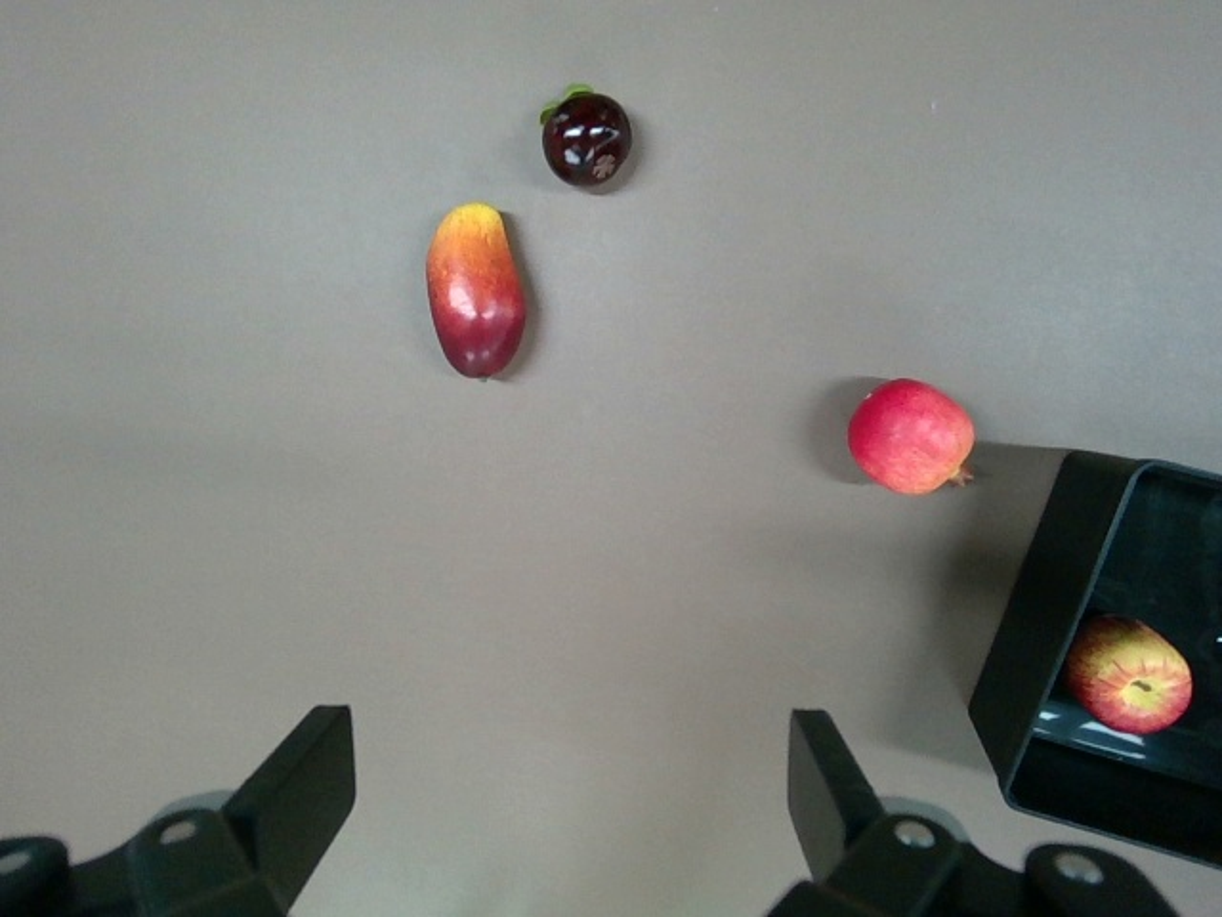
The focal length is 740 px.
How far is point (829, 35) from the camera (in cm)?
50.0
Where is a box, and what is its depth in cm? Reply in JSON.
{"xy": [1121, 778], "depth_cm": 55.0}
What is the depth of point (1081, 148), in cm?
49.4
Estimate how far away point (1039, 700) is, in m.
0.47
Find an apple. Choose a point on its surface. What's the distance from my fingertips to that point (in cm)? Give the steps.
Where the fingertips would meet: at (570, 746), depth ~ 16.4 cm
Apple: at (1127, 673), depth ~ 48.8 cm
Ahead = object depth - fingertip depth = 48.8 - 16.4 = 32.4 cm
Right of the fingertips ~ 35.0 cm
Down from the fingertips ~ 7.5 cm
Straight-line distance = sqrt(ahead**2 + right**2 + down**2) = sqrt(32.4**2 + 35.0**2 + 7.5**2) = 48.3 cm
